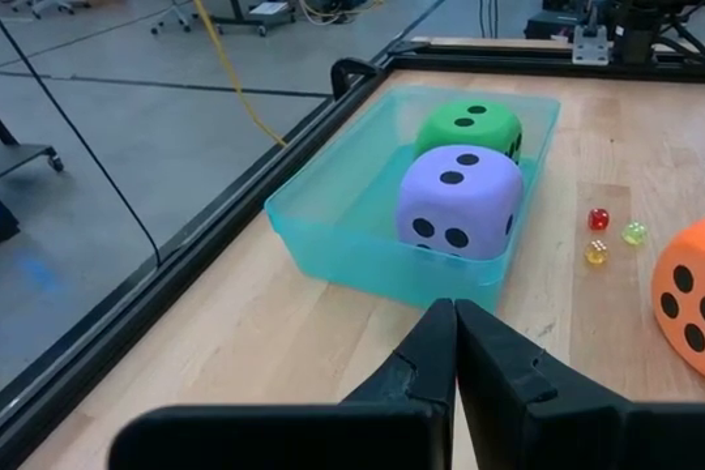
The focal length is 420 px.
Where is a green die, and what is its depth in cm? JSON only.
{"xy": [478, 123], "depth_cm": 36.0}
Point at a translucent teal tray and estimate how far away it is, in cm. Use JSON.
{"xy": [329, 209], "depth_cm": 38.4}
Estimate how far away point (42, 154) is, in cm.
220.4
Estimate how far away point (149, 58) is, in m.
3.527
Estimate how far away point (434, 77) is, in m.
0.655
